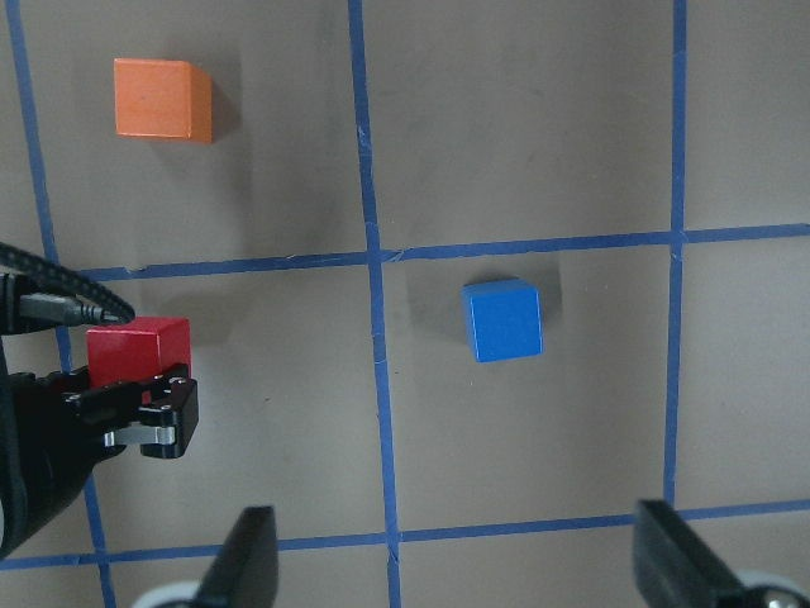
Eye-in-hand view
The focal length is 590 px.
Counting only the direction the gripper points, the blue block is ahead of the jaw tips by 25.8 cm.
Aligning the fingers with the blue block, as seen in the wrist camera, takes a vertical move of 1.7 cm up.
The left-right offset of the blue block with respect to the end effector is 5.5 cm to the right.
